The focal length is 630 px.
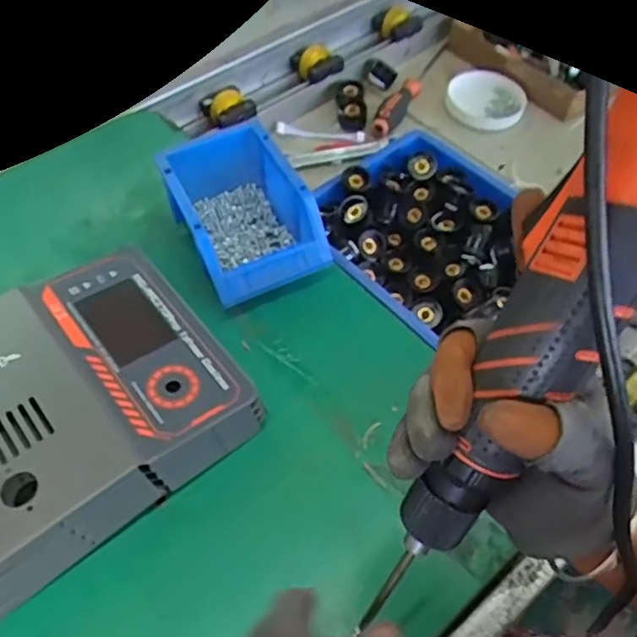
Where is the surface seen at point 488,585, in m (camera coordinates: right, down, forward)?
(0.117, 0.183, 0.429)

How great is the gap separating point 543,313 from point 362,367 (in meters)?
0.288

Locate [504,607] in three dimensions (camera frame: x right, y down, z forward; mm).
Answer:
(123, 191, 412)

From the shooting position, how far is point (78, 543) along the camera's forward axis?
405mm

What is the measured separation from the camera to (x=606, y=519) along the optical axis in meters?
0.257

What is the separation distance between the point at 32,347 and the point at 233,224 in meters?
0.226

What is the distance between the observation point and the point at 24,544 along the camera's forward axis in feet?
1.202

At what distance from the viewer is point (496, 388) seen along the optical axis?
238 mm

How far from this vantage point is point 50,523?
372 mm

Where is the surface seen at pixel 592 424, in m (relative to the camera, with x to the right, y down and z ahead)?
(0.101, 0.039, 0.231)

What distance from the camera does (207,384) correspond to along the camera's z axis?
436mm

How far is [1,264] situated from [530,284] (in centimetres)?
51.9

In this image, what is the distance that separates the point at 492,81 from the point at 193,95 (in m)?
0.387

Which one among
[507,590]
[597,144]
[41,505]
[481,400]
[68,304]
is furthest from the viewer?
[68,304]

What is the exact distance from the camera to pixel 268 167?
22.70 inches

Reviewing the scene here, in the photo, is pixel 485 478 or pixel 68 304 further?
pixel 68 304

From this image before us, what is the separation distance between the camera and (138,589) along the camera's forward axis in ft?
1.391

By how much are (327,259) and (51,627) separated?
340 millimetres

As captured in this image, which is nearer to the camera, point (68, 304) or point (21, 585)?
point (21, 585)

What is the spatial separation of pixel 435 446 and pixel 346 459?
21.6 centimetres

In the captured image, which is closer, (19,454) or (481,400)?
(481,400)

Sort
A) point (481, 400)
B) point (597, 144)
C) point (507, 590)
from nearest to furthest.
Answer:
point (597, 144) < point (481, 400) < point (507, 590)

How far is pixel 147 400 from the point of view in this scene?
1.386ft
